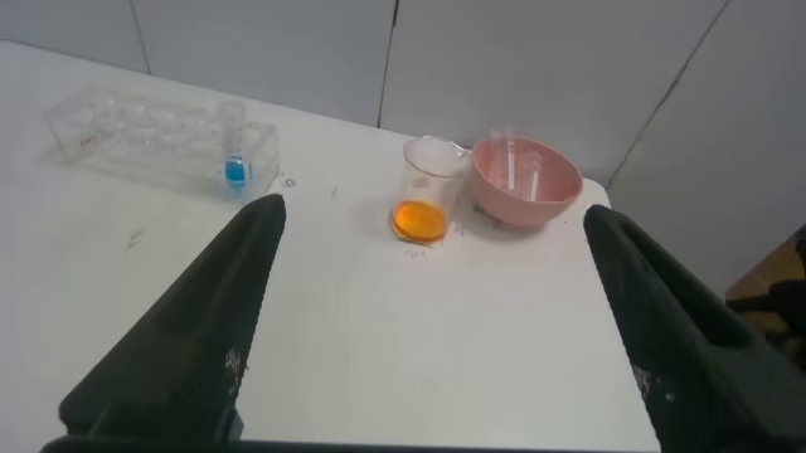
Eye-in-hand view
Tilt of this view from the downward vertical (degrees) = 47°
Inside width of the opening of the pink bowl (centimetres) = 14 cm
